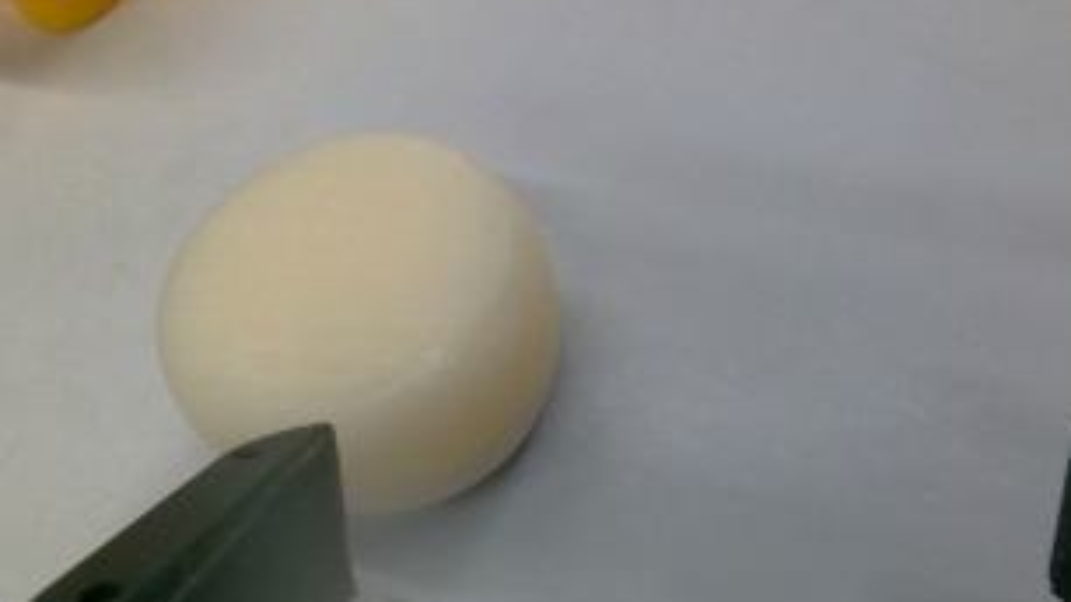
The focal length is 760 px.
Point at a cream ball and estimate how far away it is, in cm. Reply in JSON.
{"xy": [358, 313], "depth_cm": 12.0}
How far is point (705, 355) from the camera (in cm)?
15.2
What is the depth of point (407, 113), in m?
0.189
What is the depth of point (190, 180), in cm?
18.7
